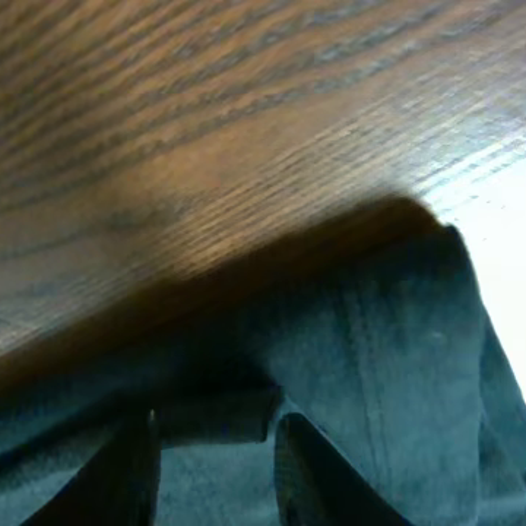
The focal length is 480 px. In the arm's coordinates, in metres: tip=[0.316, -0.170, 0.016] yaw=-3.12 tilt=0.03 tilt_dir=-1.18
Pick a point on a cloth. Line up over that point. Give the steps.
Cloth: pixel (371, 338)
Where the gripper would land: (216, 388)
Gap right in the image ≈ 0.032 m
Gap up in the image ≈ 0.015 m
Image right, in the arm's axes = (cos(yaw), sin(yaw)) = (cos(-3.12), sin(-3.12)) = (-1.000, -0.022)
Image up, in the arm's axes = (-sin(yaw), cos(yaw)) = (0.022, -1.000)
Move = gap right * image right + gap up * image up = 0.032 * (-1.000, -0.022) + 0.015 * (0.022, -1.000) = (-0.032, -0.016) m
Goal = tip + move = (0.316, -0.170) + (-0.032, -0.016) = (0.284, -0.186) m
Length of the move = sqrt((-0.032)^2 + (-0.016)^2) = 0.036 m
Already lined up (within 0.02 m)? 0.036 >= 0.02, so no
